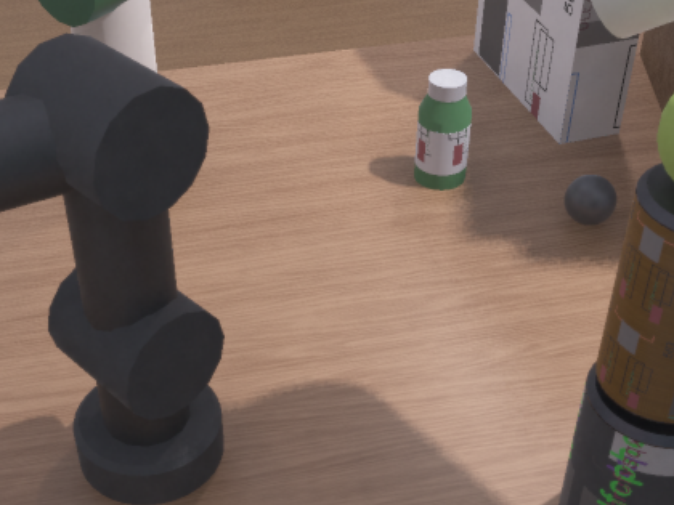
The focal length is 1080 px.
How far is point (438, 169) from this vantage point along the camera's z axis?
892 mm

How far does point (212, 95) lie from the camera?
1.03 meters

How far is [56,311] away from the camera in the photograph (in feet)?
1.98

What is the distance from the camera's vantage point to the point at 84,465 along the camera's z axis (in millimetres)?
643

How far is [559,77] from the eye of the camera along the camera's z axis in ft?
3.08

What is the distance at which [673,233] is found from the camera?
486mm

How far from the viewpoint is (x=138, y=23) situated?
0.83 meters

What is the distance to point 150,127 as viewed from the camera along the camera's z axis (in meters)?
0.50

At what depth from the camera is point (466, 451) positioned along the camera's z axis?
0.68 meters
